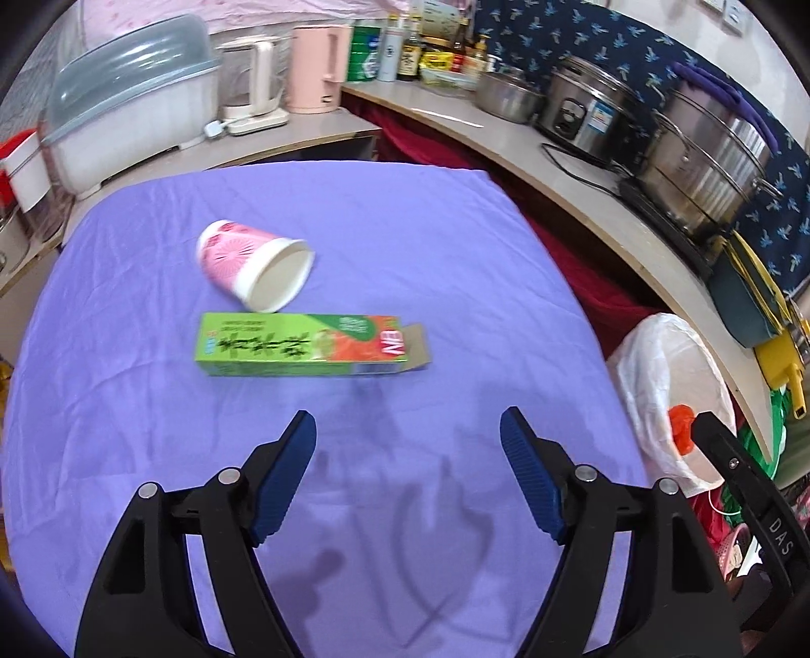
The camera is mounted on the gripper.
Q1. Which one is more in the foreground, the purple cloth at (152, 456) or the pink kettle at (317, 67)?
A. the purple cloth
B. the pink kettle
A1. A. the purple cloth

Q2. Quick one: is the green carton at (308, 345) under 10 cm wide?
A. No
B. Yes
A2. B. Yes

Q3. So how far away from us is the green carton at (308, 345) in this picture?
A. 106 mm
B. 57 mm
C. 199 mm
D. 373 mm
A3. C. 199 mm

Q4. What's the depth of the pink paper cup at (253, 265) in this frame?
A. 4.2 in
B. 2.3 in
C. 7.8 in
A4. C. 7.8 in

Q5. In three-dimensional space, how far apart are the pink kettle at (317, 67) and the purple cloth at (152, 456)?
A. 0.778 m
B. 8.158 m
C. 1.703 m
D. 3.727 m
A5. A. 0.778 m

